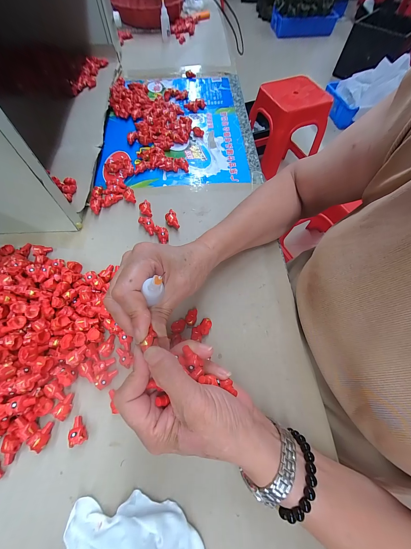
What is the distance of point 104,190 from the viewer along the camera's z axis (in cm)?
37.0

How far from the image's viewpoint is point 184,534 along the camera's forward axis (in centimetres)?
17.2

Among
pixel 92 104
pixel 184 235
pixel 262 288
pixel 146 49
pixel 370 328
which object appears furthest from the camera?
pixel 146 49

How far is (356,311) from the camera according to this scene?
0.208 metres

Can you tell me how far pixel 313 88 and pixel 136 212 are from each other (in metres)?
1.261

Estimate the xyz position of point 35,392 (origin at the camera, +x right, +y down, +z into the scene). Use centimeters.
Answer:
(-18.9, 13.2, 22.0)

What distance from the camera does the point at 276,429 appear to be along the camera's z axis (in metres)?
0.187

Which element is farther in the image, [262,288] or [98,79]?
[98,79]

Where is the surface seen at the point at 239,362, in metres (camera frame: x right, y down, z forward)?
(0.041, 0.109, 0.257)

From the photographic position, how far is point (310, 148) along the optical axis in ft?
4.283

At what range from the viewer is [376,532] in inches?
6.12

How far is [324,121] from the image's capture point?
1.117m

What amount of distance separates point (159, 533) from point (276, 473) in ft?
0.382

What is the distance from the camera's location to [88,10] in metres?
0.514

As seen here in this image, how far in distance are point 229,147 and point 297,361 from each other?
1.366 ft

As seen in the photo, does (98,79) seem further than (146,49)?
No

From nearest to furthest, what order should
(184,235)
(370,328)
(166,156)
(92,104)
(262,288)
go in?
(370,328) < (262,288) < (184,235) < (166,156) < (92,104)

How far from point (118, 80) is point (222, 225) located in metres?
0.550

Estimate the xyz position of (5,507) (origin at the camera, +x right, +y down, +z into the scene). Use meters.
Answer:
(-0.196, 0.228, 0.188)

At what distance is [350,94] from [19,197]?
2.382 m

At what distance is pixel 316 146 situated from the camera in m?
1.286

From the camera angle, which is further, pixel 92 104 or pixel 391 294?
pixel 92 104

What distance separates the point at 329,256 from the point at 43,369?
337mm
